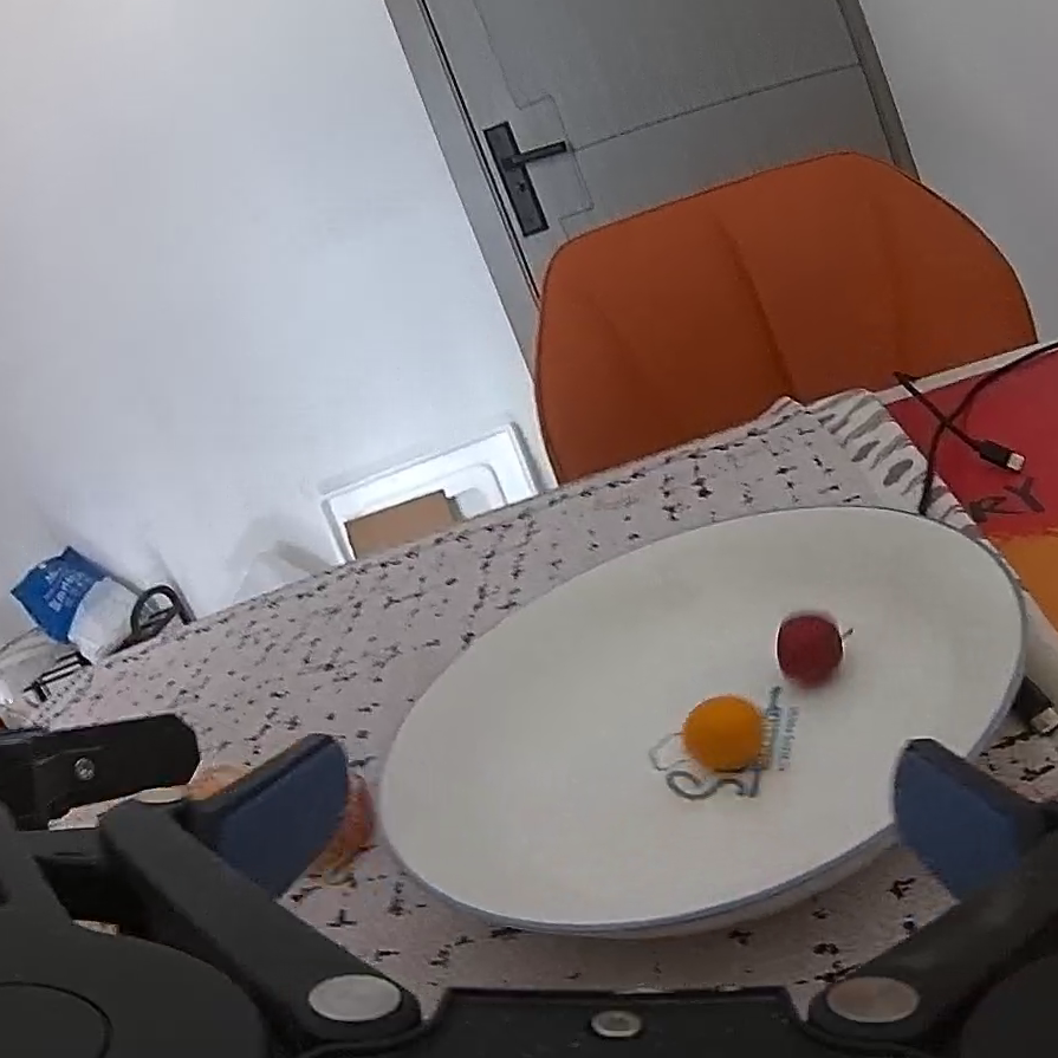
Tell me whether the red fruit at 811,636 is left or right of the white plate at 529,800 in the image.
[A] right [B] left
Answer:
[A] right
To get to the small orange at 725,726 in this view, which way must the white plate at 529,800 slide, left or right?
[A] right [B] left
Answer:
[A] right
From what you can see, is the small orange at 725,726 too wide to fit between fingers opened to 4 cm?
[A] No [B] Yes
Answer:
[A] No
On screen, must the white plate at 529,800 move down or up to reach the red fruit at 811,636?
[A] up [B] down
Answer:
[A] up
